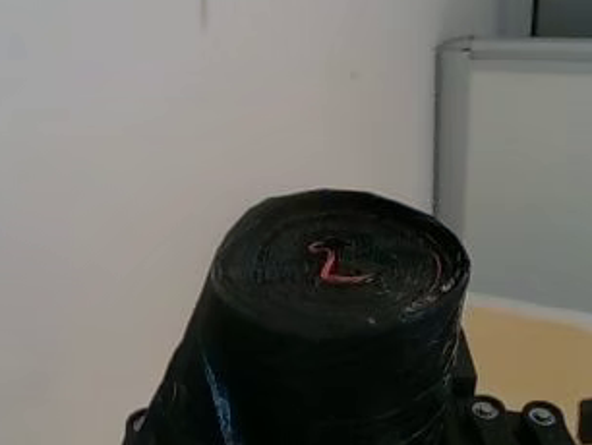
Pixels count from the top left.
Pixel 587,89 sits 830 mm from the camera.
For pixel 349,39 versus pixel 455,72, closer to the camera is pixel 349,39.
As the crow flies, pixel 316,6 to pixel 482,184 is 398 mm.
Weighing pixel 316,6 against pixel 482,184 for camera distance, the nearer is pixel 316,6.
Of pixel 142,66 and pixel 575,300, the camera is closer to pixel 142,66.
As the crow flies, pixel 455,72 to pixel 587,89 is 147 mm.
